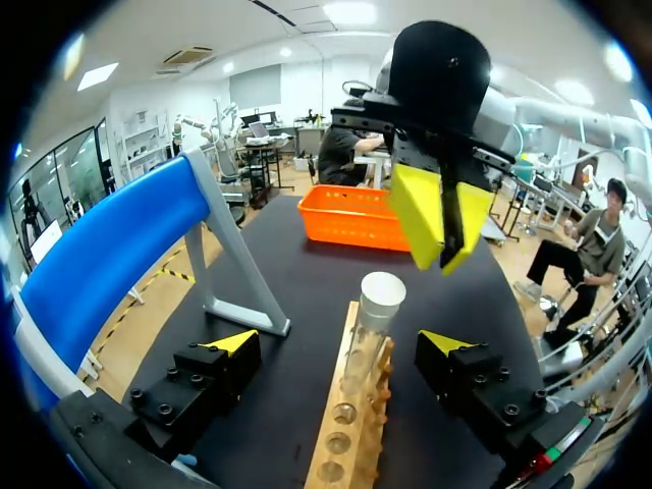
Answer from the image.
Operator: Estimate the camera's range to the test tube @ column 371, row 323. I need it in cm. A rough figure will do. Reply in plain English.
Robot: It's roughly 11 centimeters from the lens.
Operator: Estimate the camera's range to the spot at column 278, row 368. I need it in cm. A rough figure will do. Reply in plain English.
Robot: It's roughly 27 centimeters from the lens.
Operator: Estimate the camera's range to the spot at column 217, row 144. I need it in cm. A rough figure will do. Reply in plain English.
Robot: It's roughly 216 centimeters from the lens.
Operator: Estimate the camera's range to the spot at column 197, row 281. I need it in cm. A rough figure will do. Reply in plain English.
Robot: It's roughly 28 centimeters from the lens.
